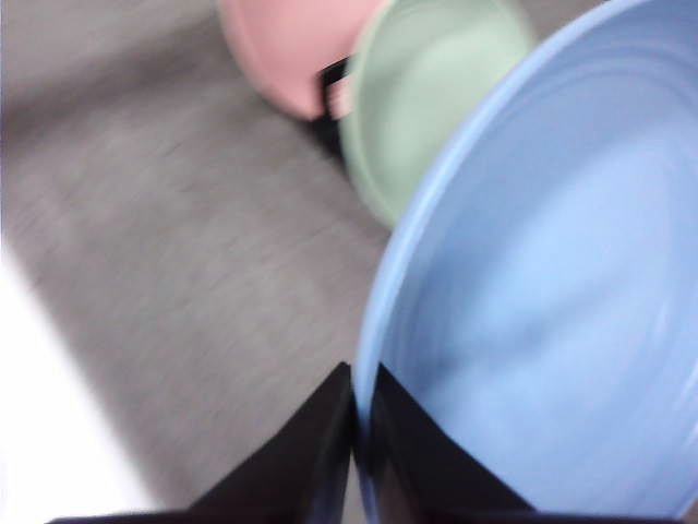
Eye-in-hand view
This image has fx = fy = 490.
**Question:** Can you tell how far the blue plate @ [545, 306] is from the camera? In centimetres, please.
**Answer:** 15.1 cm

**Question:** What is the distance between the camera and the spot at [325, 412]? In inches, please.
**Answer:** 3.7 in

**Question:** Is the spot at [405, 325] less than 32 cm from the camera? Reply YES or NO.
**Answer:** YES

